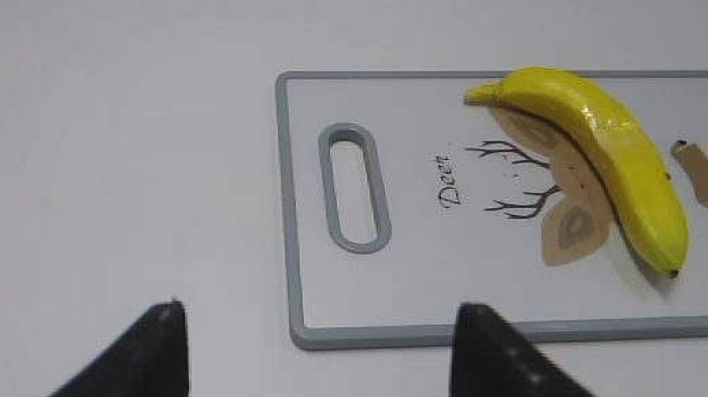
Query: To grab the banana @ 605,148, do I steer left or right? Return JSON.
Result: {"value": "right"}
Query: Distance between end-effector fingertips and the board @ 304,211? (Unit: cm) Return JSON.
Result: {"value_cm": 31.1}
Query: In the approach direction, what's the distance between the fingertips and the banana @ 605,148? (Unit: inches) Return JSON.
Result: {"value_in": 12.7}
